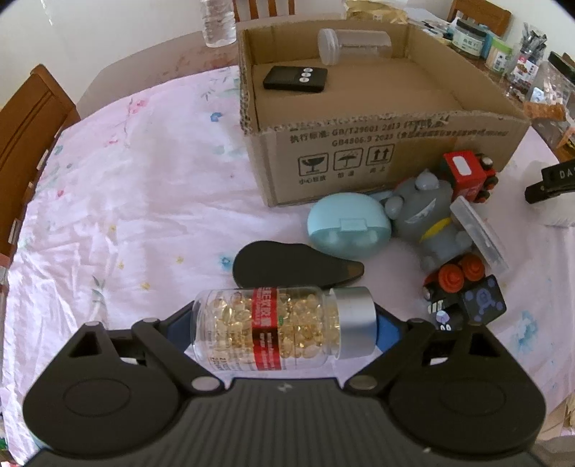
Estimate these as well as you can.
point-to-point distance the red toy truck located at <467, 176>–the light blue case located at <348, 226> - 99 millimeters
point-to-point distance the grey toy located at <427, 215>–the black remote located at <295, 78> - 213 millimeters
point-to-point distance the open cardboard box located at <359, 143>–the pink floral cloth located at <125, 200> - 210 millimeters
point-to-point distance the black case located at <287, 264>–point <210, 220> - 75 millimeters
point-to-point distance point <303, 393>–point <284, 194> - 155 millimeters
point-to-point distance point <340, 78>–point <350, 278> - 246 millimeters
